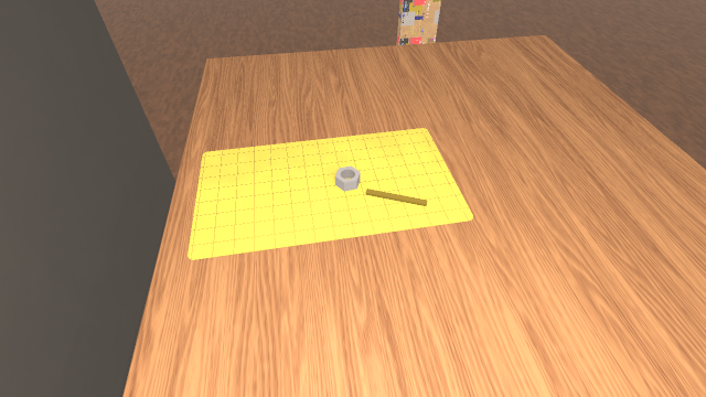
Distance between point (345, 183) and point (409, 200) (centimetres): 10.9
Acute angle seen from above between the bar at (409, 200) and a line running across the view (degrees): 16
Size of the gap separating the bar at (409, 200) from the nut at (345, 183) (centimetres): 1.8
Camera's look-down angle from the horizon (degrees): 45
